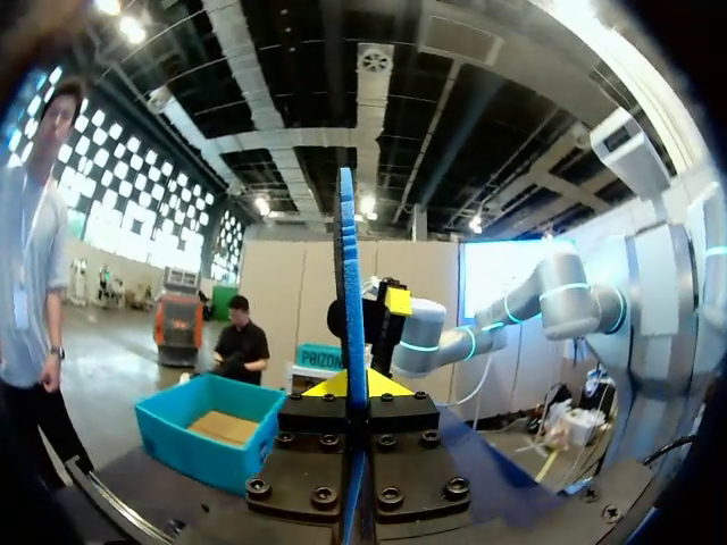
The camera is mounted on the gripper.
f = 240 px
the spot at pixel (374,97) to the spot at pixel (259,168) straight line (m)	4.76
the spot at pixel (411,156) depth (m)	5.99
the spot at pixel (259,168) z distance from camera (m)	7.04
nearest pick (the spot at pixel (400,232), the spot at pixel (417,134))	spot at pixel (417,134)
larger camera distance the spot at pixel (534,243) or the spot at pixel (165,315)	spot at pixel (165,315)
camera depth of the spot at pixel (374,97) (m)	4.09
